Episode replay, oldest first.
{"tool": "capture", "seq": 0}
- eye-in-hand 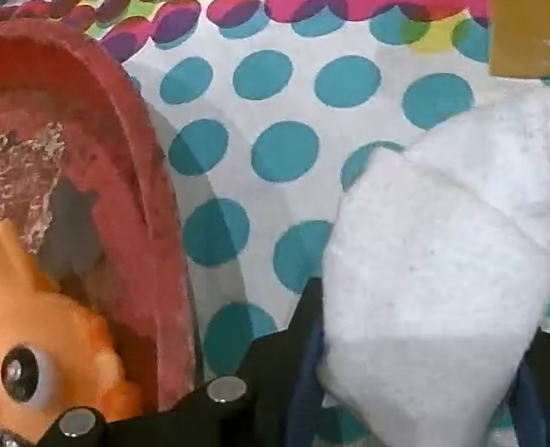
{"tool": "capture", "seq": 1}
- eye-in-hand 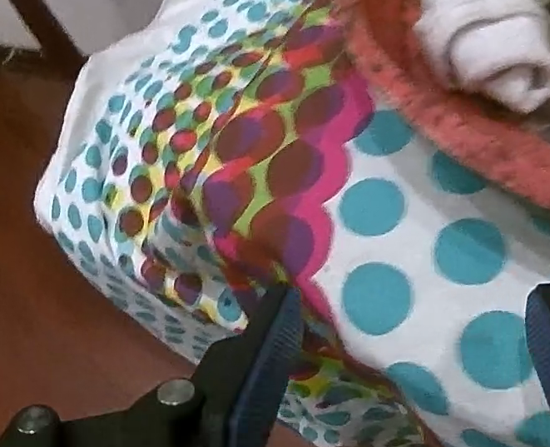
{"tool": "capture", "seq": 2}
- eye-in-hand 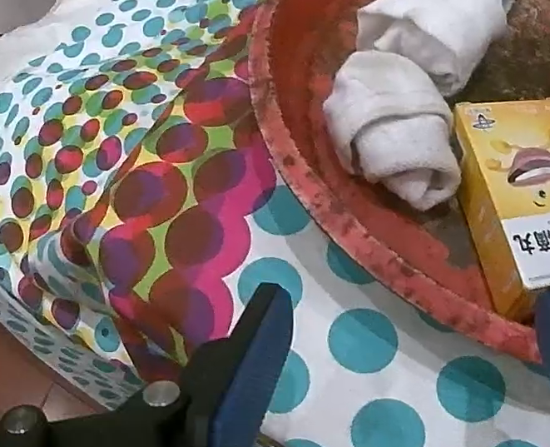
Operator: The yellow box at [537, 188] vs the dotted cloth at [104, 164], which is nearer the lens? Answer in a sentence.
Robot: Between the yellow box at [537, 188] and the dotted cloth at [104, 164], the one closer to the camera is the yellow box.
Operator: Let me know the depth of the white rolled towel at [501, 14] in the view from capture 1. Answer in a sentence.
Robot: The z-distance from the camera to the white rolled towel at [501, 14] in the view from capture 1 is 0.163m.
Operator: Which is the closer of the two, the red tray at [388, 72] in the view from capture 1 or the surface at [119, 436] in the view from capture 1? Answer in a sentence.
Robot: Comparing how far the red tray at [388, 72] in the view from capture 1 and the surface at [119, 436] in the view from capture 1 are from the camera, the nearer is the surface at [119, 436] in the view from capture 1.
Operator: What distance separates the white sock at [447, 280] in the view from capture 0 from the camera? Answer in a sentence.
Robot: Relative to the camera, the white sock at [447, 280] in the view from capture 0 sits at a depth of 0.089m.
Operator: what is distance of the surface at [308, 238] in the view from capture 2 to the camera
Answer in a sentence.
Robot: The z-distance from the camera to the surface at [308, 238] in the view from capture 2 is 0.201m.
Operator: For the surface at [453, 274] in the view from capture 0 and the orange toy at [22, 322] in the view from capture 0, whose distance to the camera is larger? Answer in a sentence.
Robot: As for the surface at [453, 274] in the view from capture 0 and the orange toy at [22, 322] in the view from capture 0, the farther away is the orange toy at [22, 322] in the view from capture 0.
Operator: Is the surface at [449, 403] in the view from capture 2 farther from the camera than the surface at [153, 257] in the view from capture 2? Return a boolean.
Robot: false
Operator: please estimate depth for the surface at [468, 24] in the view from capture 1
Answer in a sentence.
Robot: The surface at [468, 24] in the view from capture 1 sits 0.169m from the camera.
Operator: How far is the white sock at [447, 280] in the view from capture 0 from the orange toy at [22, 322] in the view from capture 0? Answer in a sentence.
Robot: The white sock at [447, 280] in the view from capture 0 and the orange toy at [22, 322] in the view from capture 0 are 0.106m apart.
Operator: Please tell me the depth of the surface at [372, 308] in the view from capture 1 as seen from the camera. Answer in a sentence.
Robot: The distance from the camera to the surface at [372, 308] in the view from capture 1 is 0.161m.
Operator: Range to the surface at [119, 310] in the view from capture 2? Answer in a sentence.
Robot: The depth at the surface at [119, 310] in the view from capture 2 is 0.209m.
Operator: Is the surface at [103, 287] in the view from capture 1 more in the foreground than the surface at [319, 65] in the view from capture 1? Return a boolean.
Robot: false
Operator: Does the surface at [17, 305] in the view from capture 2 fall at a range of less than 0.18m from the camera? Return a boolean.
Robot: false
